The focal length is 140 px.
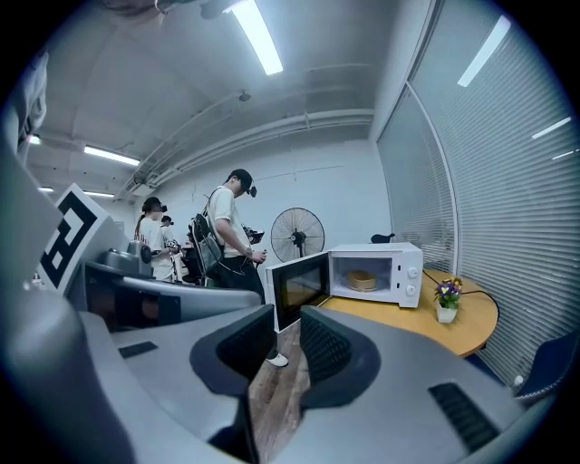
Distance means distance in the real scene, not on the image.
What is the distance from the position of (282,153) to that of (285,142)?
0.765ft

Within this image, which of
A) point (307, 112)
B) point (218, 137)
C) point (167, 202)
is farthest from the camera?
point (167, 202)

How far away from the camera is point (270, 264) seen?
2.289m

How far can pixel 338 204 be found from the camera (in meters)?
1.995

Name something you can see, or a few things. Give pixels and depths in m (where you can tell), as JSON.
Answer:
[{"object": "person", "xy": [232, 237], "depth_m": 0.799}, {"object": "small flower pot", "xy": [446, 304]}, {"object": "microwave", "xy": [376, 270], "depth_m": 0.660}, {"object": "container", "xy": [361, 280]}, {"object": "standing fan", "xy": [297, 234], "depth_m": 1.759}, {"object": "wooden floor", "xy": [276, 399]}]

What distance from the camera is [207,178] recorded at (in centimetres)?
264.8

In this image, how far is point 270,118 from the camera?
1921 mm

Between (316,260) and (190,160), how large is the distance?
3028mm

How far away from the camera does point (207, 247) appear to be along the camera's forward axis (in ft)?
2.571

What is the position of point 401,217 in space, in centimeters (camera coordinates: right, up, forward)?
(133.9, 20.3, 138.2)

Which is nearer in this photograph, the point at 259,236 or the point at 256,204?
the point at 259,236

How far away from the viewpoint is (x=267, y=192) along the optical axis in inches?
90.67

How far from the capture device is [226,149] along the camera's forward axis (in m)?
2.051

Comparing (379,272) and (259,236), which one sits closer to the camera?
(379,272)

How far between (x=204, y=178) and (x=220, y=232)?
2752mm

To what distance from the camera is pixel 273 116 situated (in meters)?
1.896

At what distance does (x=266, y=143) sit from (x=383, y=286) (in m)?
2.788

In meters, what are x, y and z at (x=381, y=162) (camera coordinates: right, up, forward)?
(1.353, 1.062, 1.656)
